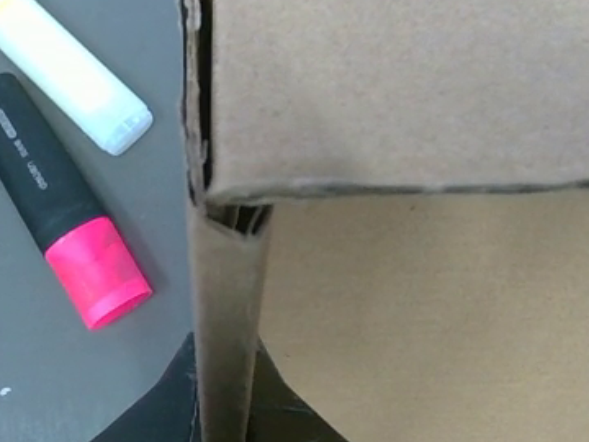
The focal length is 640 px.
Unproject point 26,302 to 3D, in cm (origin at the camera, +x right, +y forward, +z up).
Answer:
(-9.9, 22.6, -3.0)

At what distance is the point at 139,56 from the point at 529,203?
6.69 inches

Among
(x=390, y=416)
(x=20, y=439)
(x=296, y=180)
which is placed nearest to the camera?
(x=296, y=180)

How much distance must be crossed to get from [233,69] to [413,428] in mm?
147

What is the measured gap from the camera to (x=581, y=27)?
7.5cm

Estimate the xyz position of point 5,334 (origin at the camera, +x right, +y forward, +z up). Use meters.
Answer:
(-0.106, 0.222, -0.042)

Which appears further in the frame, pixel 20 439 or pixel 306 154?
pixel 20 439

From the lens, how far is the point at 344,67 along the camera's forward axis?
7.1 cm

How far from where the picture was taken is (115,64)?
25.2cm

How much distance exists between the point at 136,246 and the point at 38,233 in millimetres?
36

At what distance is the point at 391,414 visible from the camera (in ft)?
0.602

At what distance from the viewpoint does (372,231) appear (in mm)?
140

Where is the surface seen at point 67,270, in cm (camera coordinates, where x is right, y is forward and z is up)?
(-7.9, 21.6, -1.7)

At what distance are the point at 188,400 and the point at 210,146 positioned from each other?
0.049 meters

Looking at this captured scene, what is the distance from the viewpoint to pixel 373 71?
0.071 meters

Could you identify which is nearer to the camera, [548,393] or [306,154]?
[306,154]

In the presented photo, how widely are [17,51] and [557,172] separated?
228mm

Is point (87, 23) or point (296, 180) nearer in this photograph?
point (296, 180)

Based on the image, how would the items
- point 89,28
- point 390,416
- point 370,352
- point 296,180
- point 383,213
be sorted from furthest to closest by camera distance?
point 89,28
point 390,416
point 370,352
point 383,213
point 296,180

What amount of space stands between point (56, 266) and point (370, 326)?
119mm

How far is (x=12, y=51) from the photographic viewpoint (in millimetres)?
241

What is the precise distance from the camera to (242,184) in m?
0.062

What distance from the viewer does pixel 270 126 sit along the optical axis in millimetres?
66
